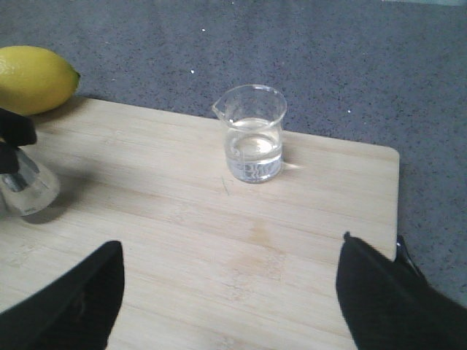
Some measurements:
- gripper-frame offset to the lemon at (38, 79): 0.172 meters to the left, then 0.032 meters up, then 0.228 meters forward
